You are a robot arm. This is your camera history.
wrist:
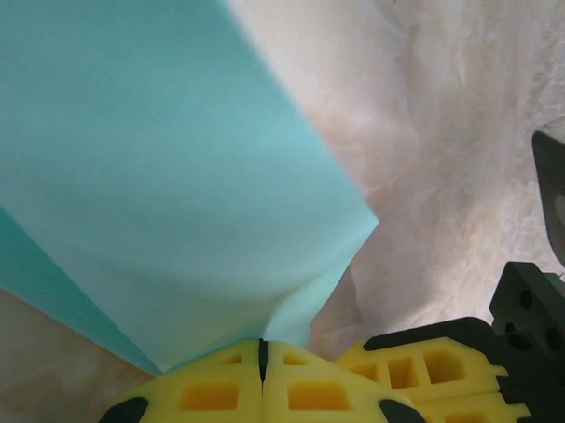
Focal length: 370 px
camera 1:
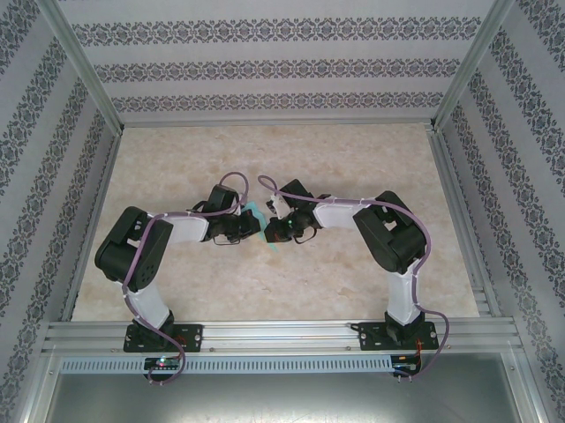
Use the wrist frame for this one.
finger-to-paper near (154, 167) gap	5.6 centimeters.
